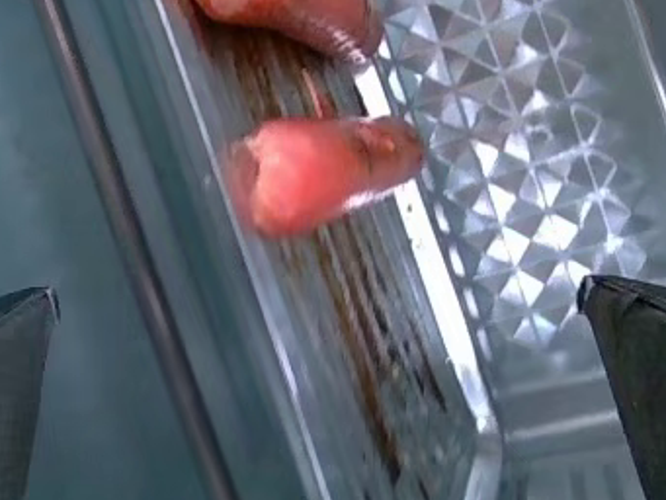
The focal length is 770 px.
- Range to the point at x=508, y=28?
- Somewhere near 34.3 centimetres.
- Give an estimate of the distance between the point at x=663, y=254 and the point at x=499, y=71.
- It's about 10.3 centimetres.
- Measure how much further back the point at x=499, y=71 is relative to the point at x=612, y=342.
- Something like 24.7 centimetres.
